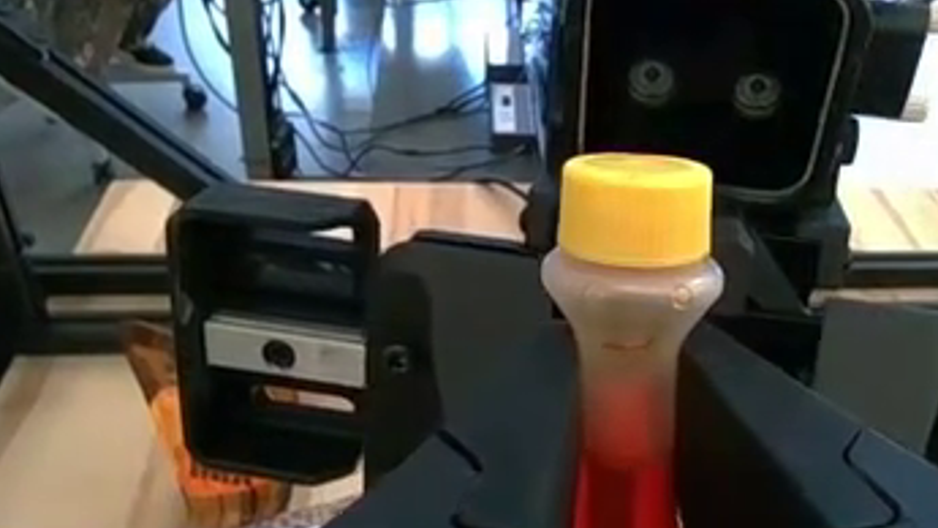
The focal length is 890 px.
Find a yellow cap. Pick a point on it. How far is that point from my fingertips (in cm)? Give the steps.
Where the fingertips would meet: at (642, 367), depth: about 10.9 cm
Yellow cap: at (634, 197), depth: about 9.3 cm
Ahead = object depth - fingertip depth = 9.3 - 10.9 = -1.6 cm
Right of the fingertips: about -0.2 cm
Down from the fingertips: about -2.0 cm
Straight-line distance = sqrt(ahead^2 + right^2 + down^2) = sqrt((-1.6)^2 + (-0.2)^2 + (-2.0)^2) = 2.6 cm
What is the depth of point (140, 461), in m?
0.475
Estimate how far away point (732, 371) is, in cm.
8.9
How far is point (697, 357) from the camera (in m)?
0.093
